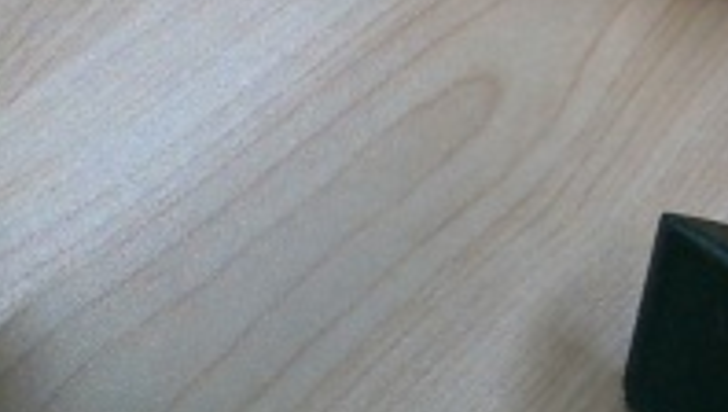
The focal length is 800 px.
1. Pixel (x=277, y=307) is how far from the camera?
About 10 centimetres.
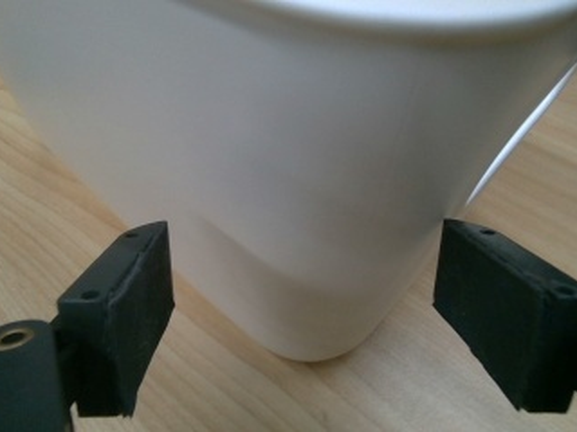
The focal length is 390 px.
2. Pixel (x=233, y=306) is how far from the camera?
About 16 centimetres.
